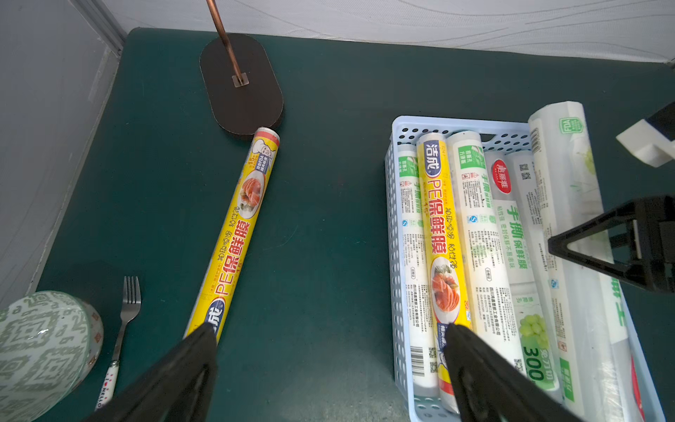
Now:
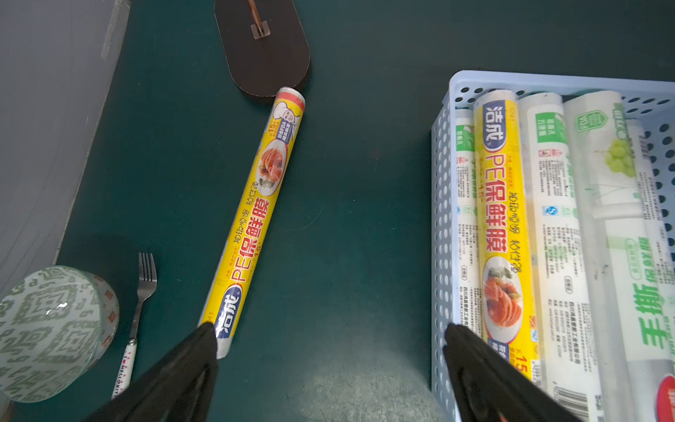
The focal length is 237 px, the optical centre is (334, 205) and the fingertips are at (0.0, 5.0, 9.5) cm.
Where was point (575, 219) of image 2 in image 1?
[492, 224]
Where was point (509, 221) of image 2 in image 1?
[446, 230]
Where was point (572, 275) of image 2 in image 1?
[490, 267]
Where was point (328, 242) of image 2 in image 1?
[302, 257]
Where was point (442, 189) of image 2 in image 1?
[393, 207]
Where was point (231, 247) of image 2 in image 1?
[215, 264]
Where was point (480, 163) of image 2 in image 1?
[423, 186]
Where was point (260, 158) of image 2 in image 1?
[241, 186]
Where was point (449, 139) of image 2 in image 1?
[394, 166]
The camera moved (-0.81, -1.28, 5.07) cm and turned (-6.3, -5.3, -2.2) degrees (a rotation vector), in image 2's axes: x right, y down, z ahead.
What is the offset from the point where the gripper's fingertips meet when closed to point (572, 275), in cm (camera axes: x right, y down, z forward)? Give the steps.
Match in image 1: (490, 267)
Lens distortion: small
Corrected for the turn = (490, 267) rotated by (6.3, 5.3, 2.2) degrees = (517, 250)
Shift in x = 517 − 572 = -55 px
Pixels from centre = 517 − 334 = 183 px
Depth = (focal length × move right − pixels from centre × move ahead) ÷ shift = (237 × (-0.81) − 183 × 5.07) ÷ (-55) = (-191.97 − 927.81) ÷ (-55) = -1119.78 ÷ (-55) = 20.4 cm
Right of the camera ≈ 20.6 cm
Down from the camera ≈ 5.7 cm
From the fingertips = (right, down, depth) − fingertips = (20.6, 5.7, 20.4) − (0.0, 5.0, 9.5) = (20.6, 0.7, 10.9) cm
Between the fingers? no
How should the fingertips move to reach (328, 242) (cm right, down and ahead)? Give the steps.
Match in image 1: (302, 257)
Lens distortion: small, but non-square pixels can throw off triangulation
Depth ≈ 29.7 cm
Right of the camera ≈ -0.8 cm
Down from the camera ≈ 4.4 cm
From the fingertips = (right, down, depth) − fingertips = (-0.8, 4.4, 29.7) − (0.0, 5.0, 9.5) = (-0.8, -0.6, 20.2) cm
Between the fingers? no
